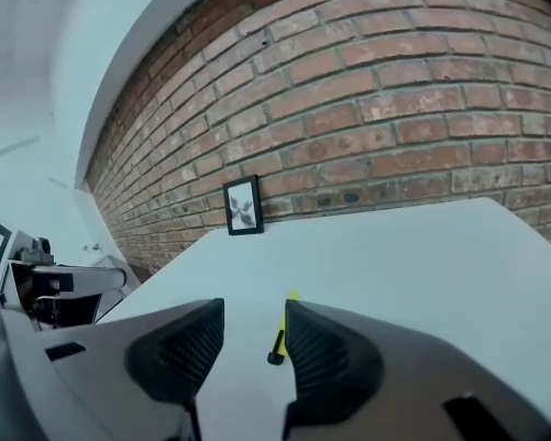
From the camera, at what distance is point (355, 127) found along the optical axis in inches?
11.79

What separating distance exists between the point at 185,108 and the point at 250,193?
13.27 inches

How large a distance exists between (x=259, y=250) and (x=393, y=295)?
0.25 metres

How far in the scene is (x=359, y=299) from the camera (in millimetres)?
180

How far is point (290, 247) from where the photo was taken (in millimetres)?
323

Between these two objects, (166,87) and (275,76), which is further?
(166,87)

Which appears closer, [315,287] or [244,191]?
[315,287]

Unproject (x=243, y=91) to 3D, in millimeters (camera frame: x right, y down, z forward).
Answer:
(-70, -311, 336)

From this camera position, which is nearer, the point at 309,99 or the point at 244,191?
the point at 309,99

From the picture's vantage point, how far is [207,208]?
0.54m

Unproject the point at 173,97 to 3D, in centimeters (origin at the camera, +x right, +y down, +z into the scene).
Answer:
(-31.2, -39.5, 39.4)

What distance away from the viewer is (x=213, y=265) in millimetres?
338

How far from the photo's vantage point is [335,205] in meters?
0.39

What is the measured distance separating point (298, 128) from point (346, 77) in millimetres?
146

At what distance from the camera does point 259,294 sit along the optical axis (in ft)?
0.76

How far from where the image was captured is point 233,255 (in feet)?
1.17

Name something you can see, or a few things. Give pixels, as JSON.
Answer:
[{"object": "knife", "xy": [282, 331]}]

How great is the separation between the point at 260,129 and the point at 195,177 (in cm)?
27.5
